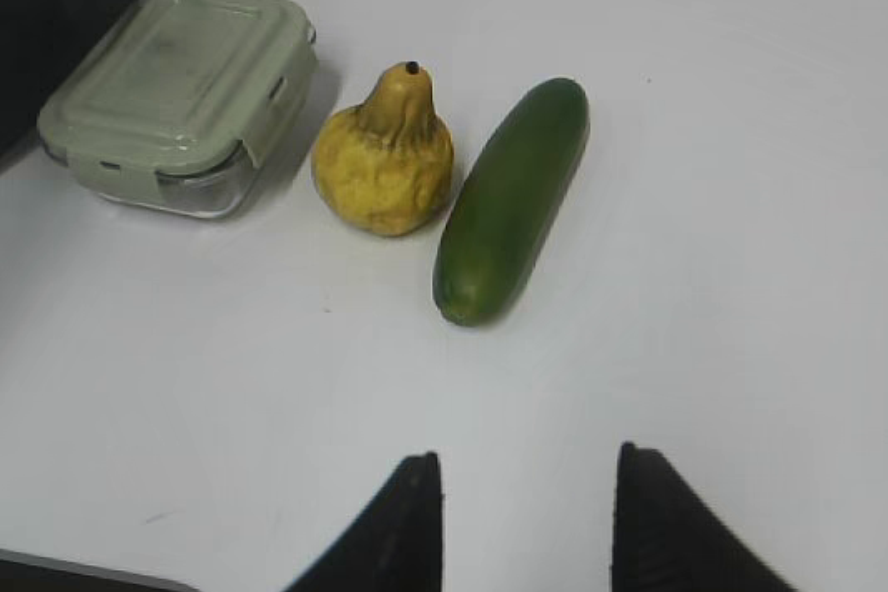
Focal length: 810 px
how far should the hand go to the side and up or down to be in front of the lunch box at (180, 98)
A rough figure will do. Left 164 mm; up 12 mm.
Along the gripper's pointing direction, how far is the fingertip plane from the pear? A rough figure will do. 297 mm.
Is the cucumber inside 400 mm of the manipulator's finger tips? Yes.
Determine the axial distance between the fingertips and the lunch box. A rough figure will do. 320 mm.
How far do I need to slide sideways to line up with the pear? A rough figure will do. Left 63 mm.
